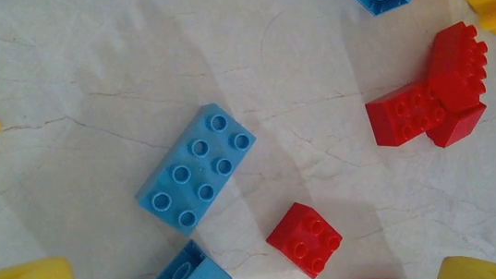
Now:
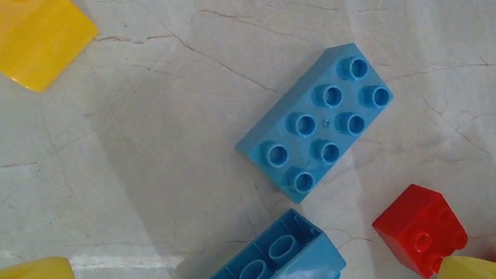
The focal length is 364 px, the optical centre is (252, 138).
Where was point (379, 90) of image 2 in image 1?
[240, 137]
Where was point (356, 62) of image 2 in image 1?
[216, 118]
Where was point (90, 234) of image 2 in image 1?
out of view
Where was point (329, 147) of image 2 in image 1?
[205, 187]
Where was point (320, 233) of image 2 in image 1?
[205, 257]
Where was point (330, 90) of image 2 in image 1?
[198, 143]
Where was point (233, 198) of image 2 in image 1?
[138, 239]
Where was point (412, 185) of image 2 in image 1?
[295, 203]
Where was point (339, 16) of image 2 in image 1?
[207, 79]
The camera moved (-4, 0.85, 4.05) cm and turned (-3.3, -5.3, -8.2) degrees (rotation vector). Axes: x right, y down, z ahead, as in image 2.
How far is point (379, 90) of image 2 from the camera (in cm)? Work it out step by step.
Same point in image 1: (240, 137)
Lens distortion: small
Without the rotation = (240, 137) rotated by (3.3, 5.3, 8.2) degrees = (275, 117)
Parallax in x = 275 - 379 = -104 px
Pixels from centre = 275 - 252 = 23 px
Depth = (focal length · move right - pixels from centre · move ahead) / parallax = (364 · (-4) - 23 · 4.05) / (-104) = (-1456 - 93.15) / (-104) = -1549.15 / (-104) = 14.9 cm
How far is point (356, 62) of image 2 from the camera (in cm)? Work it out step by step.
Same point in image 1: (216, 118)
Lens distortion: small
Without the rotation = (216, 118) rotated by (3.3, 5.3, 8.2) degrees = (254, 95)
Parallax in x = 254 - 356 = -102 px
Pixels from centre = 254 - 252 = 2 px
Depth = (focal length · move right - pixels from centre · move ahead) / parallax = (364 · (-4) - 2 · 4.05) / (-102) = (-1456 - 8.1) / (-102) = -1464.1 / (-102) = 14.4 cm
